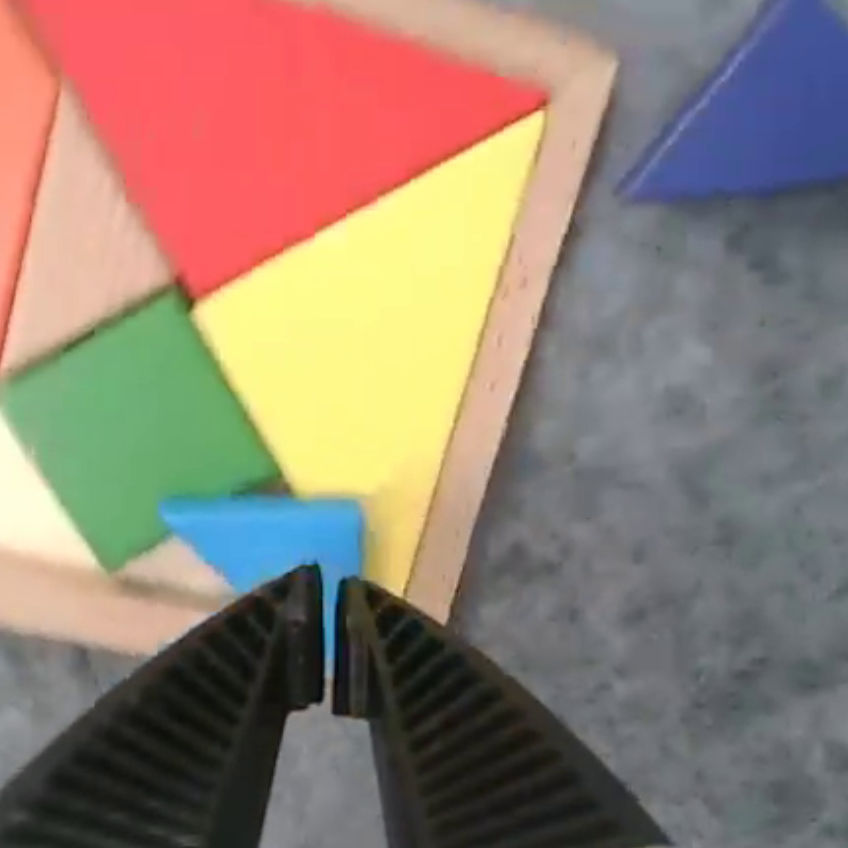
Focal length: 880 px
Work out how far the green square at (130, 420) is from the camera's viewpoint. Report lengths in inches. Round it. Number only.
6
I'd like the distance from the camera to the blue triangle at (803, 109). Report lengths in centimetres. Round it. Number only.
15
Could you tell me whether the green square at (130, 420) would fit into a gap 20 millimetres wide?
no
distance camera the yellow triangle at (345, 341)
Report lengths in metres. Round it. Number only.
0.15
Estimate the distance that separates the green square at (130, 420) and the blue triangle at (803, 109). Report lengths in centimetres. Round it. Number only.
13
